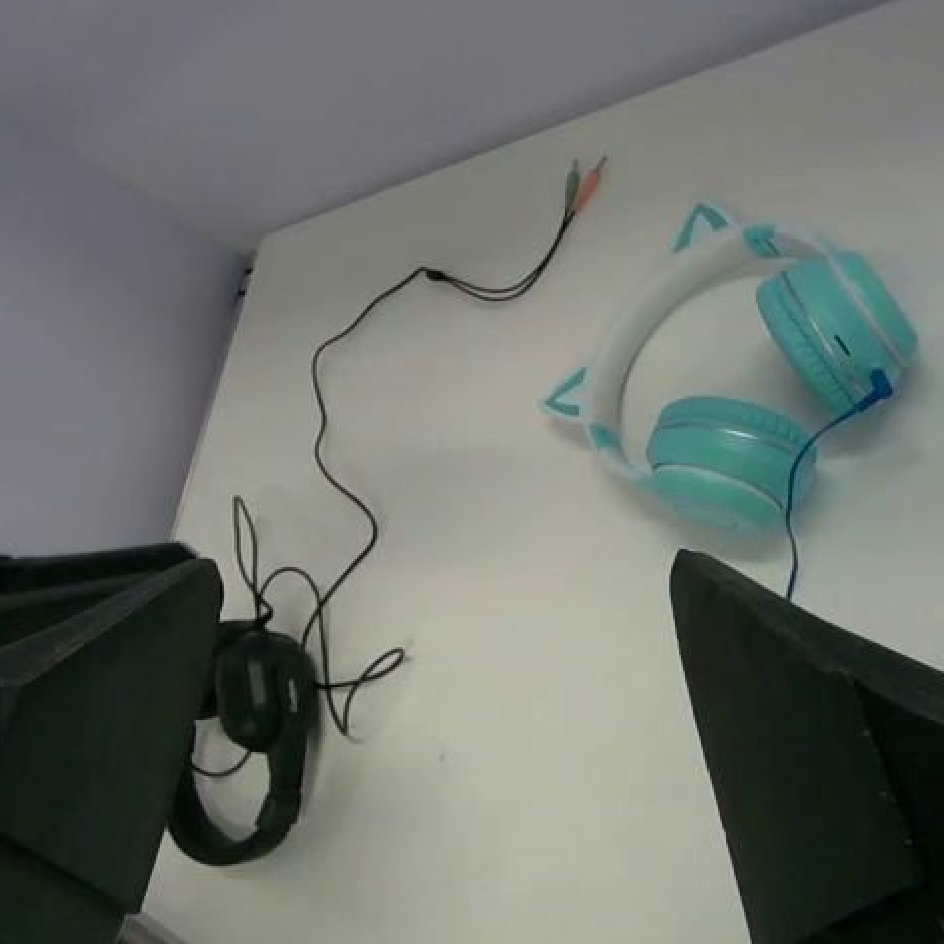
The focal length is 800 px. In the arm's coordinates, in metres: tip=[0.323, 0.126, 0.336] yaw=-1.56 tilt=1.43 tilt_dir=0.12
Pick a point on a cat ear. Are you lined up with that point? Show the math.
Cat ear: at (706, 217)
Spot straight below the gripper: (896, 768)
Gap right in the picture ≈ -0.015 m
Gap up in the picture ≈ 0.325 m
Picture right, in the arm's axes = (cos(yaw), sin(yaw)) = (cos(-1.56), sin(-1.56)) = (0.011, -1.000)
Picture up, in the arm's axes = (-sin(yaw), cos(yaw)) = (1.000, 0.011)
Move = gap right × picture right + gap up × picture up = -0.015 × (0.011, -1.000) + 0.325 × (1.000, 0.011) = (0.325, 0.019) m
New position = tip + move = (0.323, 0.126) + (0.325, 0.019) = (0.648, 0.145) m
Length of the move = √(0.325² + 0.019²) = 0.326 m
Lined up (within 0.02 m)? 0.326 ≥ 0.02, so no
